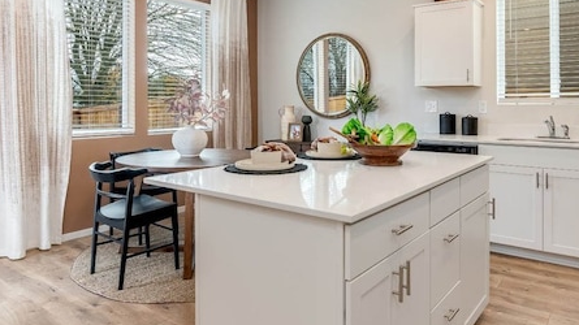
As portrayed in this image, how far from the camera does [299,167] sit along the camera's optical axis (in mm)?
1923

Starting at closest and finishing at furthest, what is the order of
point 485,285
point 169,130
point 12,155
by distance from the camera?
point 485,285
point 12,155
point 169,130

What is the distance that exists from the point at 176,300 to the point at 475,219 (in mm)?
1708

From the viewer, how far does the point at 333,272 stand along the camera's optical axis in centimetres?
122

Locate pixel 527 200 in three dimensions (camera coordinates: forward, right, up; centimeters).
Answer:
(323, 173, -28)

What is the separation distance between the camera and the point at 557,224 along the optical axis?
3125 mm

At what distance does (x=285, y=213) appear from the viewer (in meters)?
1.33

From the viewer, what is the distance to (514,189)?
3274 mm

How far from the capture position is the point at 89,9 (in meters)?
3.88

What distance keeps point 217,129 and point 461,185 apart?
3387 millimetres

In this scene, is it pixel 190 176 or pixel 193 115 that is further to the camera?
pixel 193 115

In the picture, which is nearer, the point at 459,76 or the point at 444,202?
the point at 444,202

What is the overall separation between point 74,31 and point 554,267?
418 centimetres

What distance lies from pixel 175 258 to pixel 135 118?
165 cm

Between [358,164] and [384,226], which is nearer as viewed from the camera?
[384,226]

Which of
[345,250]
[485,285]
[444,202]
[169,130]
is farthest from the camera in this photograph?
[169,130]

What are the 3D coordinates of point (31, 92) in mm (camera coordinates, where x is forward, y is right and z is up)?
(3410, -1935, 526)

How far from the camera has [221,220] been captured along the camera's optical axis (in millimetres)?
1508

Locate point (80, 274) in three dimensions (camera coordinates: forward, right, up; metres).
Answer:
(3.04, -1.39, -0.74)

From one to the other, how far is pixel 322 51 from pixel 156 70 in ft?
5.79

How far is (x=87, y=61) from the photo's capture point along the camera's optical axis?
3908mm

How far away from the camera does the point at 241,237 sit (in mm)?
1452

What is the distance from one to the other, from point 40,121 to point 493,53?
373cm
